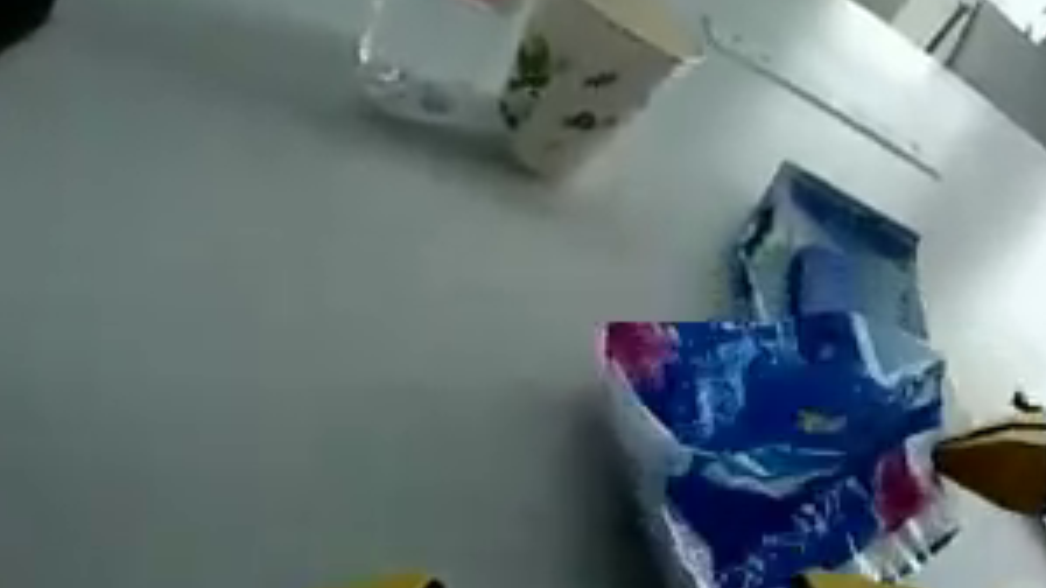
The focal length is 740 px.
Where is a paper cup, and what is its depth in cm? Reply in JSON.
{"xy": [606, 40], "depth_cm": 26.6}
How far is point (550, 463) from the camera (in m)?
0.214
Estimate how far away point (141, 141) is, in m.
0.207
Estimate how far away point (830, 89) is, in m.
0.668
